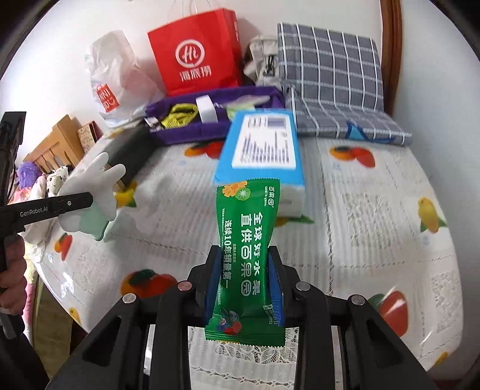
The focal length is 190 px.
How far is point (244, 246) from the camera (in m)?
0.116
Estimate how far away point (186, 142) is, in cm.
32.6
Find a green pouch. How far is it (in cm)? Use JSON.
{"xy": [247, 240], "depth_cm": 11.8}
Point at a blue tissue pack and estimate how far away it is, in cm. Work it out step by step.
Location: (261, 150)
Edge pixels: (217, 162), (301, 162)
Size in pixels = 301 - 217 = 84 px
Actual size ≈ 8.6 cm
Distance = focal length · actual size / size in pixels = 190 · 8.6 / 84 = 19.5 cm
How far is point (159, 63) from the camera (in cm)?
37.8
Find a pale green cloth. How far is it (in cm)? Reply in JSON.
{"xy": [93, 223], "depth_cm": 18.7}
